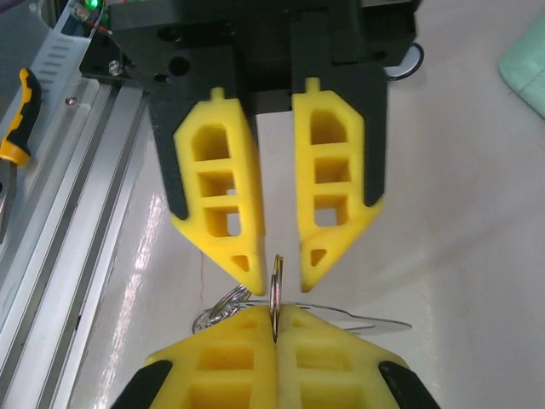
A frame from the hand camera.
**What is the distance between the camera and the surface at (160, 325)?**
That's 23 cm.

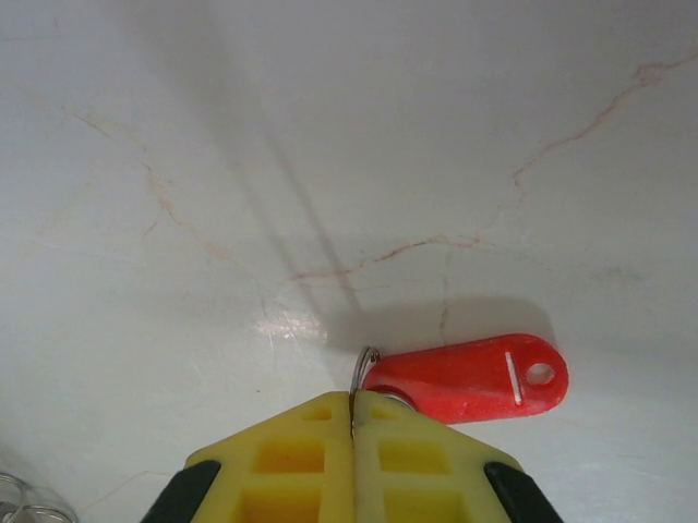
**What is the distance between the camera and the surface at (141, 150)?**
That's 10 cm.

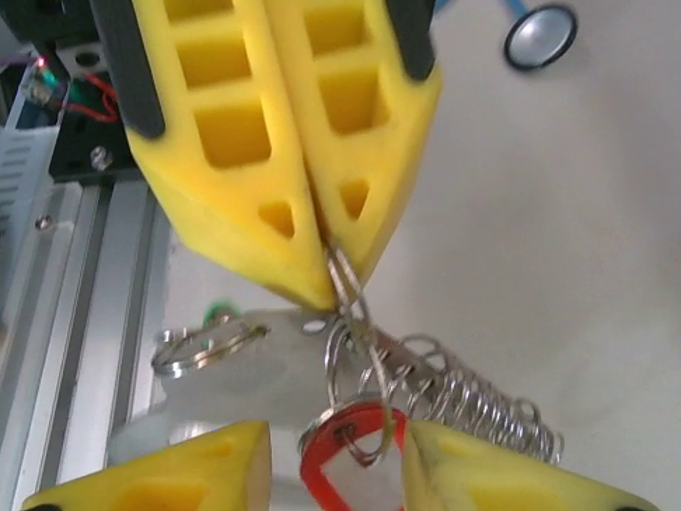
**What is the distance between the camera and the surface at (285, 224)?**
That's 9 cm.

